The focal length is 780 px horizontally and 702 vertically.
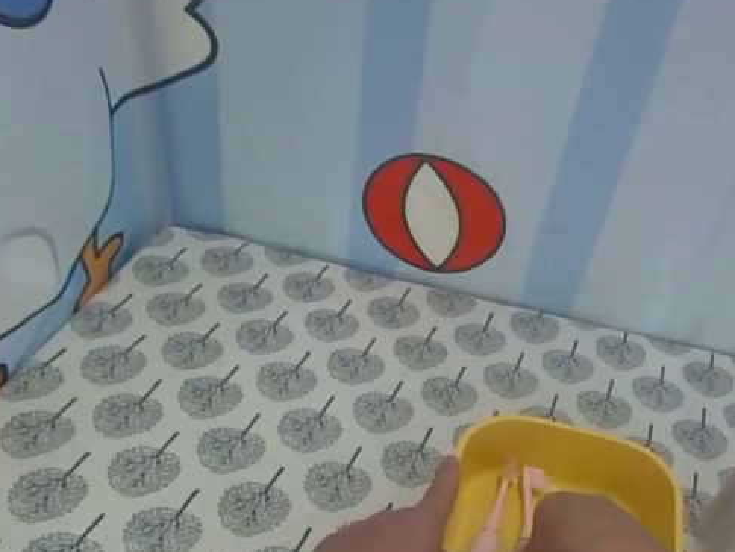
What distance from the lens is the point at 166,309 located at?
0.729 meters

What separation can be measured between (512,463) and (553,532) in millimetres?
149

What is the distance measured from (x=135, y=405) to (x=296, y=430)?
12.7 centimetres

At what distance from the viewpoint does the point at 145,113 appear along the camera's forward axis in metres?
0.763

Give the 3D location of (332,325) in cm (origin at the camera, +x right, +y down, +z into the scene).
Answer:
(-3.1, 5.1, 73.2)

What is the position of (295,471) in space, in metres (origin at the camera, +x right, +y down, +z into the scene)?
(-0.054, 0.162, 0.590)

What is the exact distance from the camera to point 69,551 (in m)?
0.524

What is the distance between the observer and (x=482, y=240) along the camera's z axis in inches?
29.54

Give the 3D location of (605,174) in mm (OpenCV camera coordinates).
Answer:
(209, -100, 680)

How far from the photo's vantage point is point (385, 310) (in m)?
0.755

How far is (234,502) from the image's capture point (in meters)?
0.563

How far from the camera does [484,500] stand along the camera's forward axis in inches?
22.38

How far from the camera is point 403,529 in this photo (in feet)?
1.439

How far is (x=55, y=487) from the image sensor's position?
1.858 ft
